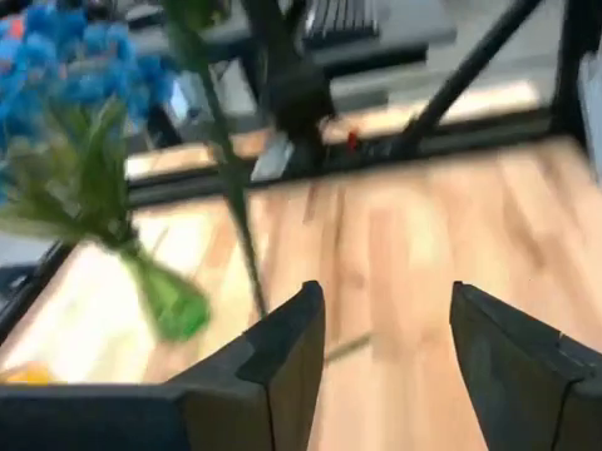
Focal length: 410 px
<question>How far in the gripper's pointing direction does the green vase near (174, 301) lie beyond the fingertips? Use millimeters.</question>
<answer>~268mm.</answer>
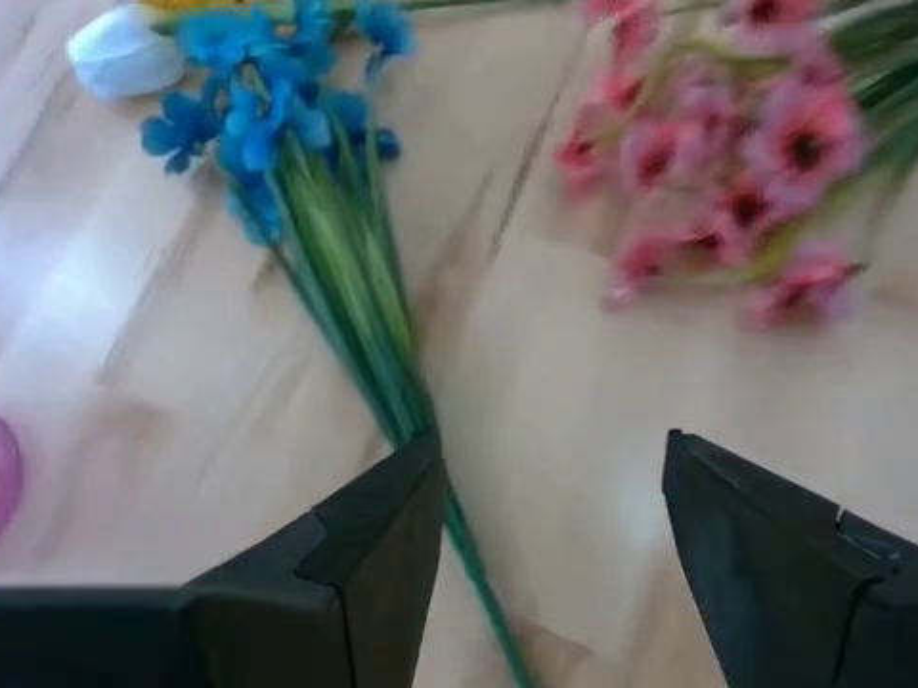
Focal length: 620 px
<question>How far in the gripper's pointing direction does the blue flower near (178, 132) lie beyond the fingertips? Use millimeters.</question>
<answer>~166mm.</answer>
